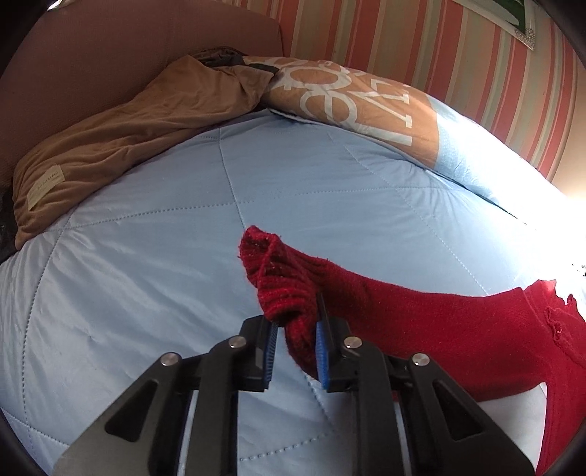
- What distance is pixel column 269, row 197 from the camera at in meters? Return JSON.
- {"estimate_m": 0.272}
- Give the depth of pixel column 368, row 296 relative to the camera. Report lengths in meters. Return JSON.
- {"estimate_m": 0.174}
- How far back from the lens is pixel column 140, row 189 in meters? Return JSON.
- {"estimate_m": 0.253}
- Taking 0.1 m as the threshold, is pixel column 190, row 163 beyond it from the camera? Return JSON.
- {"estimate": true}
